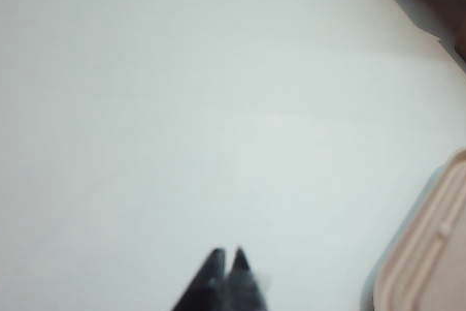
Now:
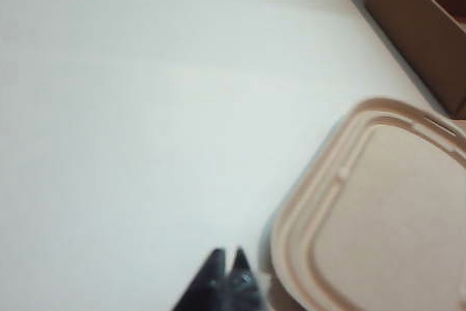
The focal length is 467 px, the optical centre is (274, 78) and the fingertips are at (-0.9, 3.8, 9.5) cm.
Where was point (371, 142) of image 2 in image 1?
out of view
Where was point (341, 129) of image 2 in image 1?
[440, 181]
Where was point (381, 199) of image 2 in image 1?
out of view
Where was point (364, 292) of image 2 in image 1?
out of view
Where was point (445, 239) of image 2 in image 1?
out of view
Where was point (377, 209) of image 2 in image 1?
out of view
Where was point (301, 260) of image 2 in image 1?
out of view
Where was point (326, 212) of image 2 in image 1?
[429, 270]
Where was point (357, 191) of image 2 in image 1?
[461, 248]
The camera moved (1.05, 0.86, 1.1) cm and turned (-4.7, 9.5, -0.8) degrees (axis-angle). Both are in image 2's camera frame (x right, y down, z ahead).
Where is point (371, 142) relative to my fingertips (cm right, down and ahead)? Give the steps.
In image 1: out of view, so can't triangulate
Depth ≈ 33.2 cm
Right of the camera = (x − centre x) × depth / focal length = (371 − 274) × 33.2 / 467 = 6.9 cm
Down from the camera = (y − centre y) × depth / focal length = (142 − 78) × 33.2 / 467 = 4.5 cm
Offset = (right, down, depth) − fingertips = (6.9, 4.5, 33.2) − (-0.9, 3.8, 9.5) = (7.8, 0.7, 23.7) cm
Between the fingers? no
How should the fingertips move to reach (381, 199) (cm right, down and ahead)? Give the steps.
In image 1: out of view, so can't triangulate
Depth ≈ 29.1 cm
Right of the camera = (x − centre x) × depth / focal length = (381 − 274) × 29.1 / 467 = 6.7 cm
Down from the camera = (y − centre y) × depth / focal length = (199 − 78) × 29.1 / 467 = 7.5 cm
Offset = (right, down, depth) − fingertips = (6.7, 7.5, 29.1) − (-0.9, 3.8, 9.5) = (7.6, 3.7, 19.6) cm
Between the fingers? no
